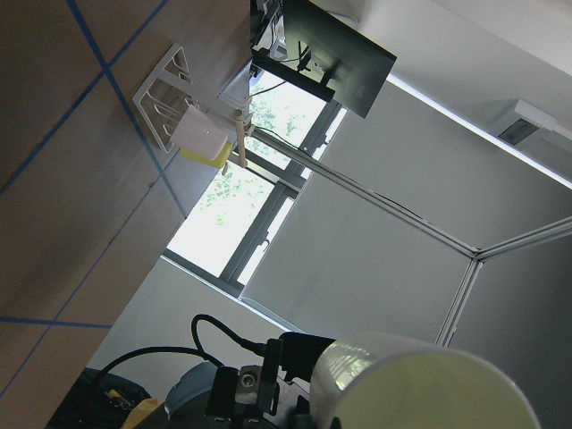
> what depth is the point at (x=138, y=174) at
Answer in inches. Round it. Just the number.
35
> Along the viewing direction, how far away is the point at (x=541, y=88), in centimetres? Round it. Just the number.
224
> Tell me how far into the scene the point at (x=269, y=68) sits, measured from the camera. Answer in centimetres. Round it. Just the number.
124
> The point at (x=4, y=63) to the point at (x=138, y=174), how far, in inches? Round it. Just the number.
18
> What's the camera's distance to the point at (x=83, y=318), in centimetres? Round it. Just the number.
101
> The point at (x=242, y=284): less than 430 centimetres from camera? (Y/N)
Y
